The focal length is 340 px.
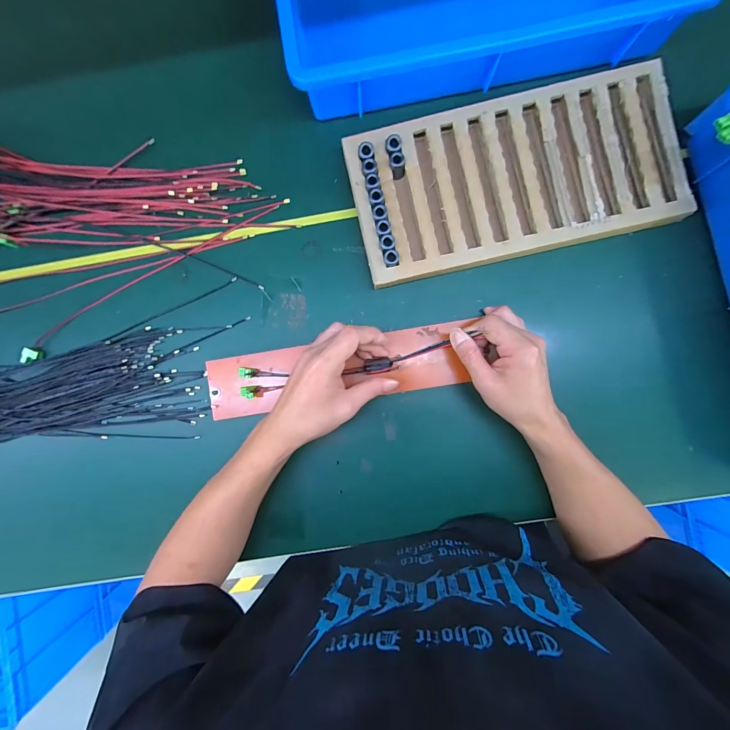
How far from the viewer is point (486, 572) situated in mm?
292

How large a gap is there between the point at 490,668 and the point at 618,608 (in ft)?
0.377

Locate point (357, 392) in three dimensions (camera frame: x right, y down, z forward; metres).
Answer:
(-0.008, 0.029, 0.351)

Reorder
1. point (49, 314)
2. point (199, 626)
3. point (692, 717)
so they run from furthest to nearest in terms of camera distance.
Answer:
point (49, 314), point (199, 626), point (692, 717)

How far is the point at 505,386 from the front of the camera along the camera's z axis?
0.330m

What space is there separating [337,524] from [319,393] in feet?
0.600

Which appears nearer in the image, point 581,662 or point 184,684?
point 581,662

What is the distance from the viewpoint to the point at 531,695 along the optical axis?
19.5 centimetres

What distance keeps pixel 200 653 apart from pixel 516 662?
0.241 m

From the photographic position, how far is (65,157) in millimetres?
431

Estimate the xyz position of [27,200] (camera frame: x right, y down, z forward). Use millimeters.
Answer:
(-407, -199, 406)

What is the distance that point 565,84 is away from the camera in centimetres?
36.7

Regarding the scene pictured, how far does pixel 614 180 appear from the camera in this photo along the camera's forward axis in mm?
370

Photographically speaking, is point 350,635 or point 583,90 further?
point 583,90

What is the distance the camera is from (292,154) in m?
0.414

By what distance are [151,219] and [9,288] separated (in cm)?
19.9

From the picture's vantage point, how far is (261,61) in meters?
0.433

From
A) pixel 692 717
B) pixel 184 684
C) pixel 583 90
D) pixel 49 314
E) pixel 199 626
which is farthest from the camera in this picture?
pixel 49 314

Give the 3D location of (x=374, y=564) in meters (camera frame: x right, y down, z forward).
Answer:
(0.010, 0.202, 0.341)

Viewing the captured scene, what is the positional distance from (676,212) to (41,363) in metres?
0.753

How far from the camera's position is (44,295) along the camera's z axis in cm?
41.4

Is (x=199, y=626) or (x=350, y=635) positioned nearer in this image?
(x=350, y=635)

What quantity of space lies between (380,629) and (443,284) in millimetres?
332
